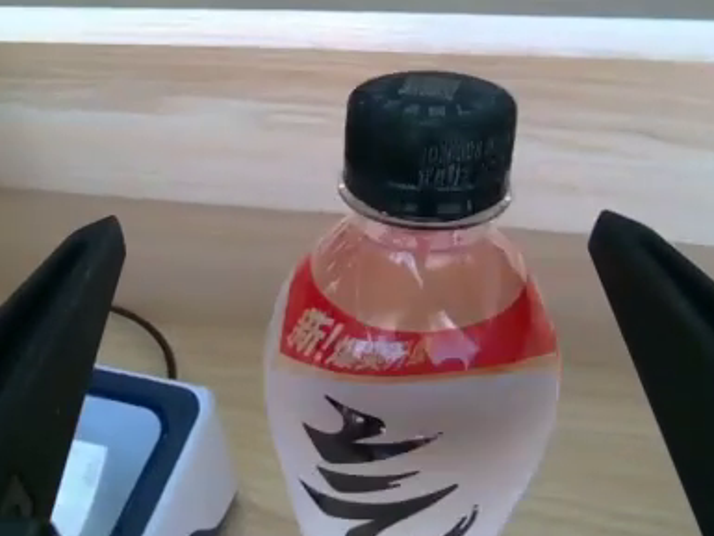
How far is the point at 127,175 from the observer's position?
1.512 feet

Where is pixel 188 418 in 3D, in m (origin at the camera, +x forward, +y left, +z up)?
(0.231, 0.065, -0.058)

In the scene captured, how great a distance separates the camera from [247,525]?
0.878ft

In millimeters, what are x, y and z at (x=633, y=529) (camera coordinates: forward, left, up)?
(271, -119, -113)

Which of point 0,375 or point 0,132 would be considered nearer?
point 0,375

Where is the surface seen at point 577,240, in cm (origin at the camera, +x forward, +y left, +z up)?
(43.8, -15.4, 1.9)

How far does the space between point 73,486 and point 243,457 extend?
0.335 feet

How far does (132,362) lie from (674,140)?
13.67 inches

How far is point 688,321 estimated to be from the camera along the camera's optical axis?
0.10 meters

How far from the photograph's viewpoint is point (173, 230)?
0.45 m

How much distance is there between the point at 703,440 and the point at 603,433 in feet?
0.79

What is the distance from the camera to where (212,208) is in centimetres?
46.9

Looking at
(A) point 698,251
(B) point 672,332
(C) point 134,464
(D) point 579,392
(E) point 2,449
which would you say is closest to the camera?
(E) point 2,449

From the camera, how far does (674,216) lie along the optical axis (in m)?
0.41

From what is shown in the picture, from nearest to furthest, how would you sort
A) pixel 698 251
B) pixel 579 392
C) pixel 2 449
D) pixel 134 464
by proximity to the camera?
pixel 2 449 < pixel 134 464 < pixel 579 392 < pixel 698 251

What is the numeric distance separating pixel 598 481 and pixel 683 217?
207 millimetres

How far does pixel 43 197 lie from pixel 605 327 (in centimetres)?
42.9

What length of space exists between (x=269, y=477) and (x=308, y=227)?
0.21 metres

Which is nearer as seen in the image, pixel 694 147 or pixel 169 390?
pixel 169 390

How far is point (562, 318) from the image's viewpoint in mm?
381

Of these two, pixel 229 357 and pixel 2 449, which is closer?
pixel 2 449

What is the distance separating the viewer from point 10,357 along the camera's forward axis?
0.08 meters

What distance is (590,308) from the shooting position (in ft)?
1.27
